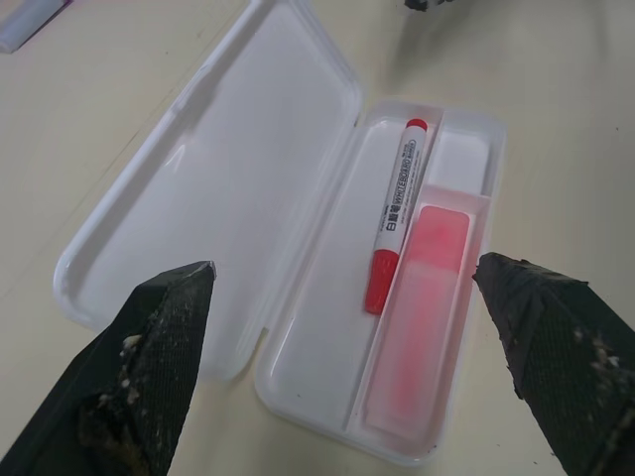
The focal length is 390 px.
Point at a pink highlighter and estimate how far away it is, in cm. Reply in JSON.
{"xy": [400, 404], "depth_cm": 17.3}
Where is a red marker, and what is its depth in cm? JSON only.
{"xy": [409, 164], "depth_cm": 22.4}
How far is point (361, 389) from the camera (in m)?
0.18
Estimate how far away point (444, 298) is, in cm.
18.6
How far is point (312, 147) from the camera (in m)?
0.22
